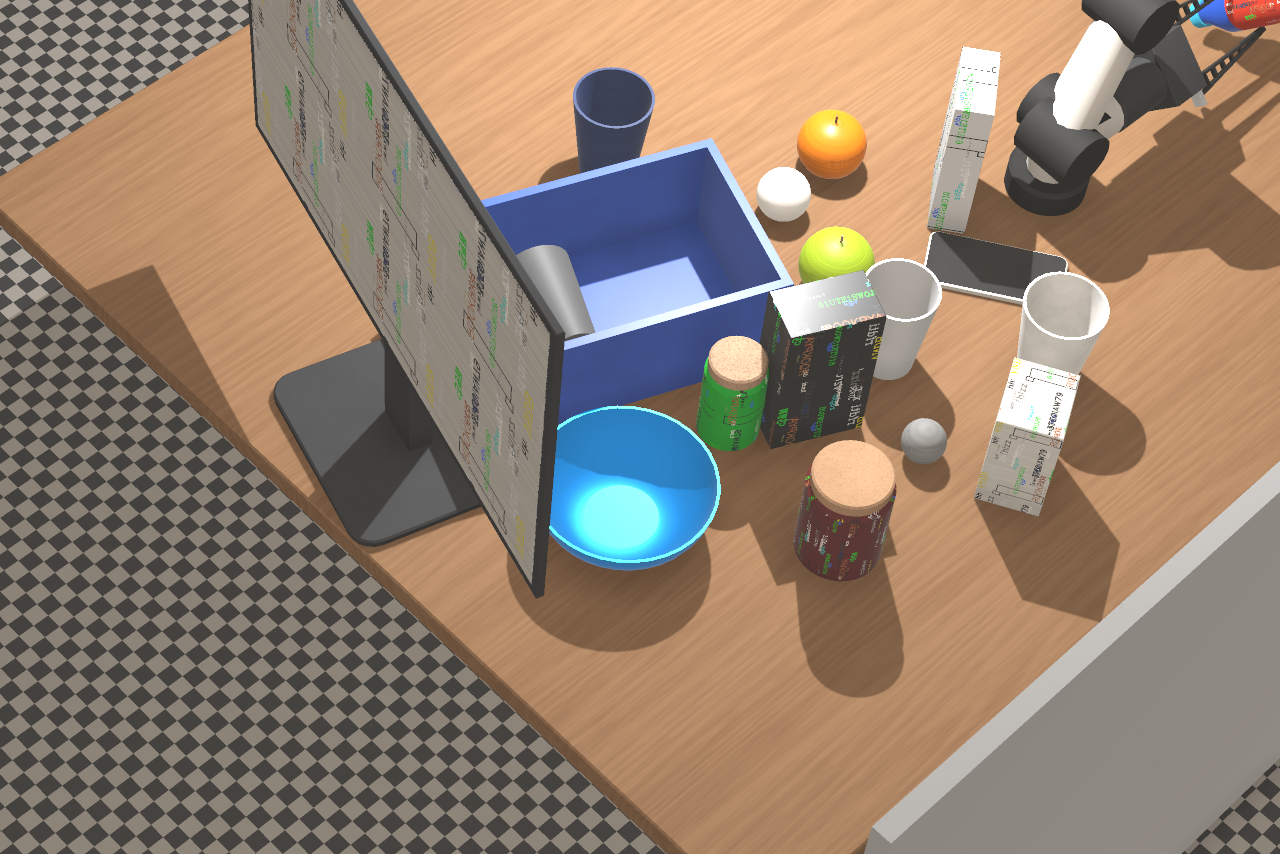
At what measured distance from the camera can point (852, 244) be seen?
9.255 ft

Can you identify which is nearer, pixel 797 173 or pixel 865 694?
pixel 865 694

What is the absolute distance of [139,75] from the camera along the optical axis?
381.8cm

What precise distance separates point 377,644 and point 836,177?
82.4 cm

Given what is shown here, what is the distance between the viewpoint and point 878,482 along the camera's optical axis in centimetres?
258.5

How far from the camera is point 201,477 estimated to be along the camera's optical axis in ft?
11.278

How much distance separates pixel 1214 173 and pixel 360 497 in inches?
39.58

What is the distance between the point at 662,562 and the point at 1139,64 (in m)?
0.775

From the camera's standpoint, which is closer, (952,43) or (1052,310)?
(1052,310)

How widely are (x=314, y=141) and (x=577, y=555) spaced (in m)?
0.453

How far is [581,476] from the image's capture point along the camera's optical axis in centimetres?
270.3

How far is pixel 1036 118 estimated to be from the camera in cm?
285.5

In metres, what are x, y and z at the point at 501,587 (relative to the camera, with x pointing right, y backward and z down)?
(-0.130, -2.635, 0.151)

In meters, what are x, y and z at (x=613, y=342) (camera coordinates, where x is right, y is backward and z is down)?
(-0.025, -2.677, -0.081)

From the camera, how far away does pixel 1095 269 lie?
2917mm

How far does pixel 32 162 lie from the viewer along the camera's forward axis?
2.899m

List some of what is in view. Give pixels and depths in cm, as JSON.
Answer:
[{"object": "monitor", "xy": [417, 296], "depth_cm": 245.5}, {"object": "jar", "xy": [732, 393], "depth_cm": 266.7}]
